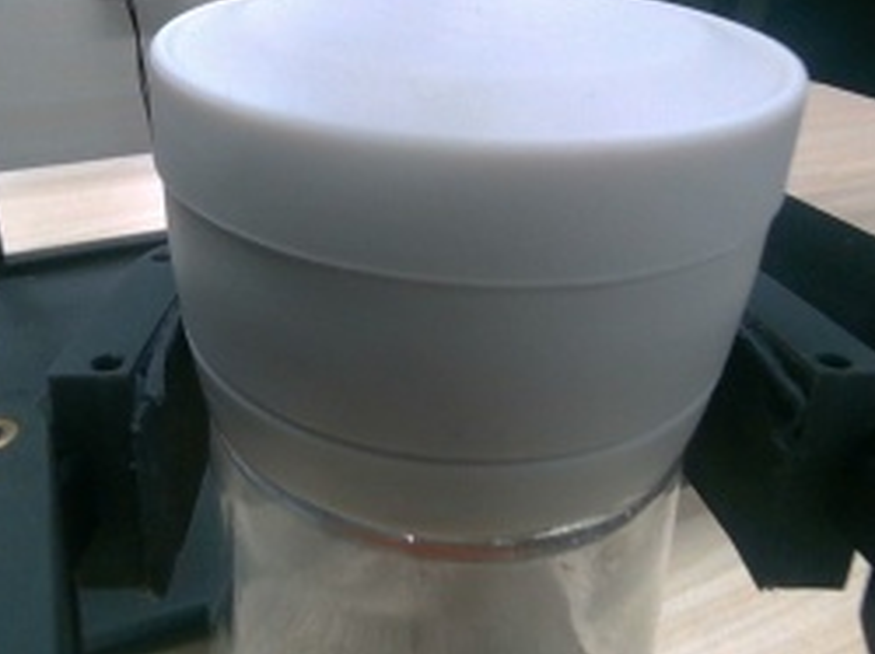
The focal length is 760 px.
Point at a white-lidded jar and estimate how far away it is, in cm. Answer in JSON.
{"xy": [474, 253], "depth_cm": 5.3}
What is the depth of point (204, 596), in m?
0.22
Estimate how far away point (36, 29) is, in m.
1.59
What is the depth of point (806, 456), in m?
0.07
